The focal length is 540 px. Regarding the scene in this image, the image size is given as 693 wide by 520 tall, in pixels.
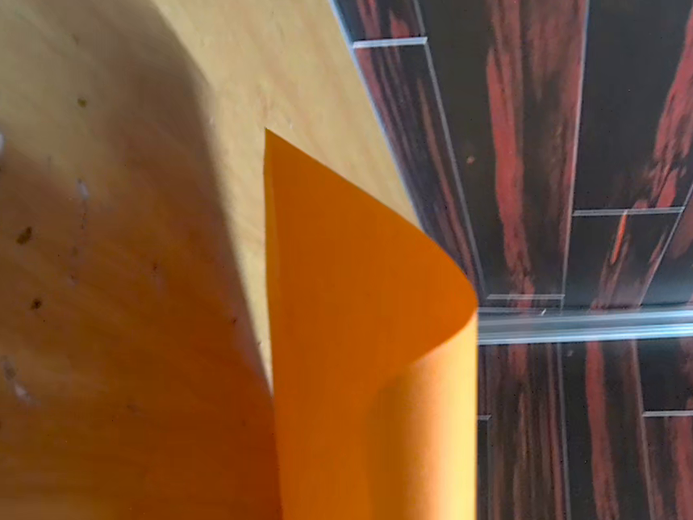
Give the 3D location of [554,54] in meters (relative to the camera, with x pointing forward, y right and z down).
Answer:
(0.388, 0.149, -0.133)

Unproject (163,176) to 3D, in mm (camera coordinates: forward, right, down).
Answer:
(174, -52, -21)

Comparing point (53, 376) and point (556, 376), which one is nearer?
point (53, 376)

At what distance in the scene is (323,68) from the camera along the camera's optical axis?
1.003 ft

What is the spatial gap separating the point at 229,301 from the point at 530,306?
665 millimetres

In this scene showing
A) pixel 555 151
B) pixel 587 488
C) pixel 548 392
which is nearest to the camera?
pixel 555 151

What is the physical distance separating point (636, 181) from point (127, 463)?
0.496 m

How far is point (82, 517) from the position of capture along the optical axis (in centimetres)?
12.9

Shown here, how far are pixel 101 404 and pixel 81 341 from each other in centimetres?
1.6

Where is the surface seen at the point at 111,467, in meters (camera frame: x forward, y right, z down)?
(0.139, -0.058, 0.050)

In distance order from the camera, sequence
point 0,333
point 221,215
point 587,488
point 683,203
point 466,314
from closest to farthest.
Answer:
point 466,314, point 0,333, point 221,215, point 683,203, point 587,488

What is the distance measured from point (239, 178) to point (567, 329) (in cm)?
68.6

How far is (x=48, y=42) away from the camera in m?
0.141

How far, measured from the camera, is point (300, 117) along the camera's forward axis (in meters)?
0.273

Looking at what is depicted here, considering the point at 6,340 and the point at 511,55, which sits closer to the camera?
the point at 6,340

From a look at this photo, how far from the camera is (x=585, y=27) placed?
1.198 feet

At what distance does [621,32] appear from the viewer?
1.192 feet

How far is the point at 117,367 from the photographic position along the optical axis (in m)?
0.146

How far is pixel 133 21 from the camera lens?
16.9 centimetres

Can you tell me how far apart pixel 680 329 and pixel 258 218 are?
737 mm

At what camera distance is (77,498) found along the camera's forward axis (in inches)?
5.07

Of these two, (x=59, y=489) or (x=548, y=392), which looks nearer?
(x=59, y=489)

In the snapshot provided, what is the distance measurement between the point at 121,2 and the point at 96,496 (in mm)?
121
